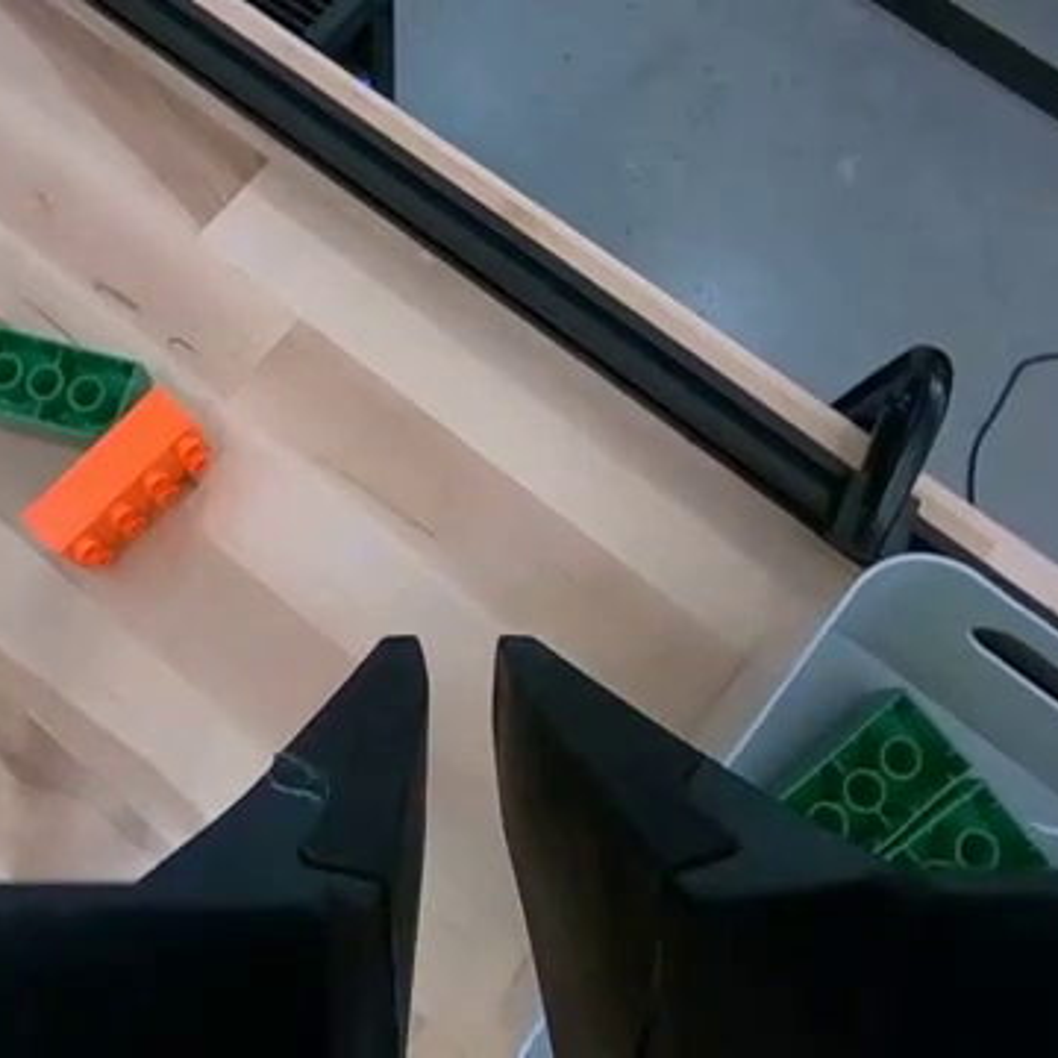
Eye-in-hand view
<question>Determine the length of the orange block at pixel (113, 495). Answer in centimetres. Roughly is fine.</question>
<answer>I'd guess 6 cm.</answer>
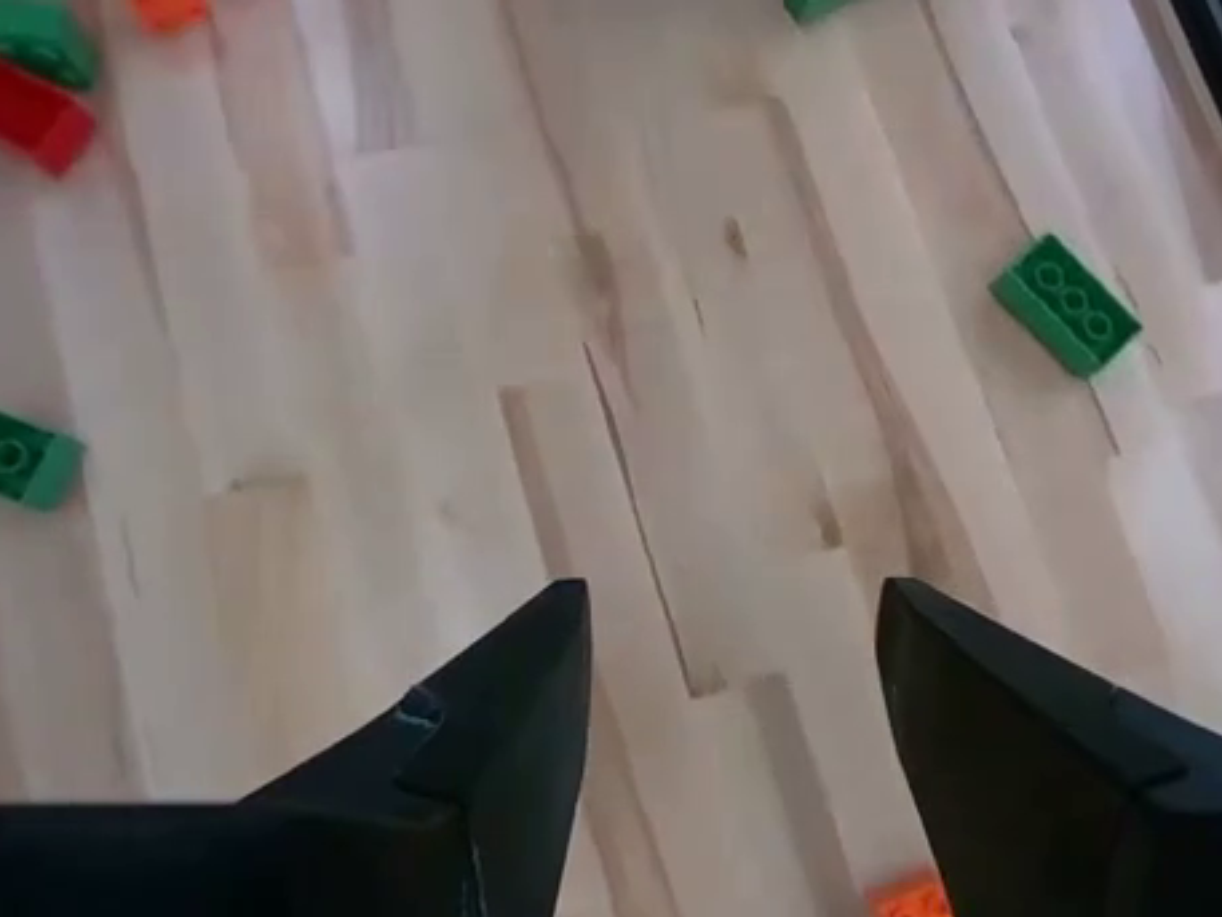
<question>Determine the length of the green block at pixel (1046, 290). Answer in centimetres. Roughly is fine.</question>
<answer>I'd guess 6 cm.</answer>
